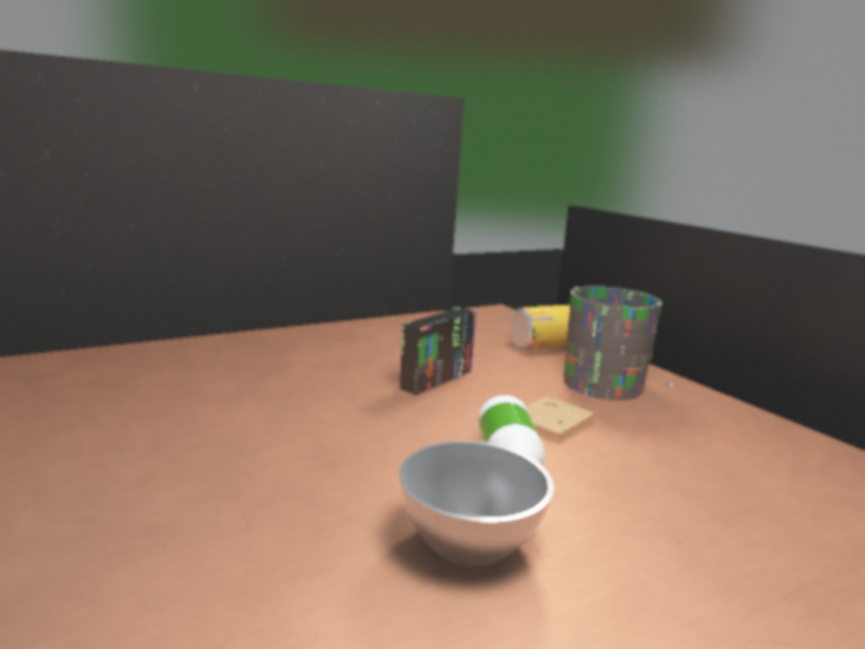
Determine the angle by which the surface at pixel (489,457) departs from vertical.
11°
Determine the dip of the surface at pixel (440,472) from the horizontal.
68°
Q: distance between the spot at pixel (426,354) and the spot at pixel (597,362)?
22.5 cm
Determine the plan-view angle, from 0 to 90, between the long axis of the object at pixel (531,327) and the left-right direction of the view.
23°
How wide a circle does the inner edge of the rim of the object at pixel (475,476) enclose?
11.7 cm
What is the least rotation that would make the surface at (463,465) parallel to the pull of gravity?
19°
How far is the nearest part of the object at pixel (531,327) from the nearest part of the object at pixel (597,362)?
8.2 cm
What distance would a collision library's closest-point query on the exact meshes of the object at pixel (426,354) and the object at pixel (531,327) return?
13.3 cm
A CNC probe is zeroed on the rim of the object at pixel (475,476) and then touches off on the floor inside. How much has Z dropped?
5.6 cm
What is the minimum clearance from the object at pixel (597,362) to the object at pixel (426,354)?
12.7 cm
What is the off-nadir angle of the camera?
74°
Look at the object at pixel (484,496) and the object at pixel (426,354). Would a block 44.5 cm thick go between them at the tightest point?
no
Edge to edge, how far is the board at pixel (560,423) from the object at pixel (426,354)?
12.7 cm
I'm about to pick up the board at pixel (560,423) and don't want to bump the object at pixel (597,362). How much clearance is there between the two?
6.5 cm
